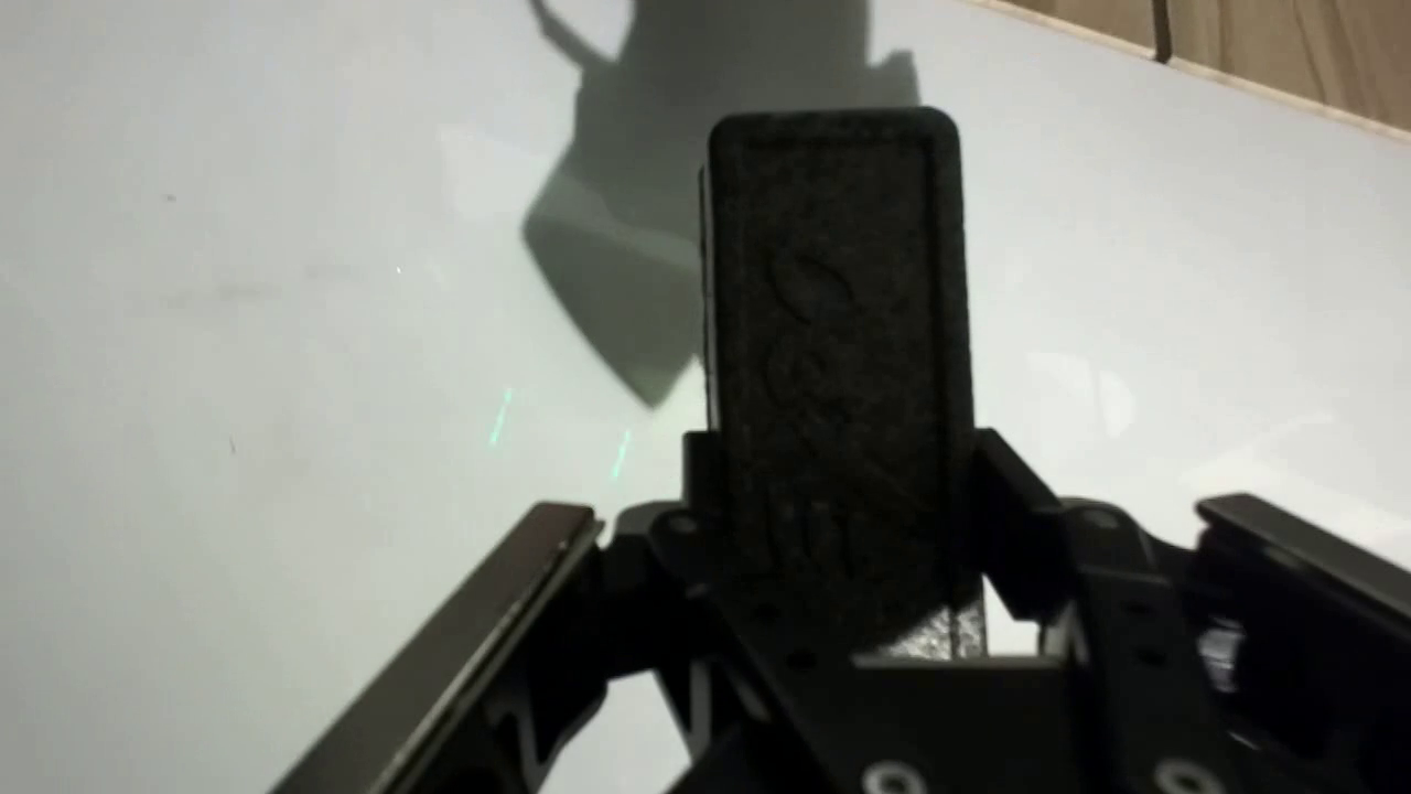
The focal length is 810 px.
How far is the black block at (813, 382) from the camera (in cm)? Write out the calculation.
Actual span ≈ 4.9 cm
Edges: (707, 383), (972, 381)
Apparent span = √((972 − 707)² + (383 − 381)²) = 265 px
Depth = focal length × actual span ÷ apparent span = 810 × 4.9 ÷ 265 = 15.0 cm
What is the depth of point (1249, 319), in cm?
41.2
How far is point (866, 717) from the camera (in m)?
0.08
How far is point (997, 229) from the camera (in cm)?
40.7
